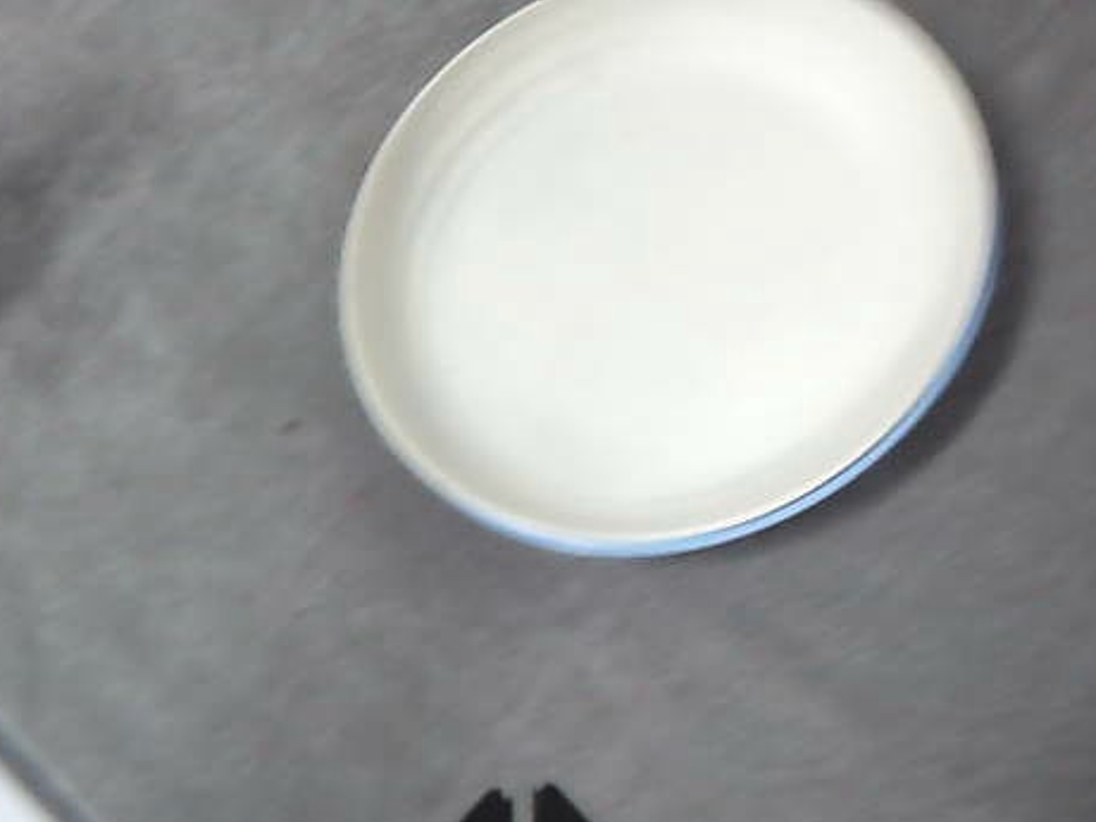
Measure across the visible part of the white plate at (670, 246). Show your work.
True span ≈ 20.4 cm
Opposite edges: (341, 276), (992, 276)
Apparent span = 992 - 341 = 651 px
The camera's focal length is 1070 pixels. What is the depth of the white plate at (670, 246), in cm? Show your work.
Distance = focal length * true span / apparent span = 1070 * 20.4 / 651 = 33.5 cm
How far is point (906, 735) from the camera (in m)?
0.302
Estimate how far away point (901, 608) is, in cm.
31.3
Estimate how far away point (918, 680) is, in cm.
30.5
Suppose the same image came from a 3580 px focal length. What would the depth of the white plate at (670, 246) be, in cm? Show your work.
Distance = focal length * true span / apparent span = 3580 * 20.4 / 651 = 112.2 cm
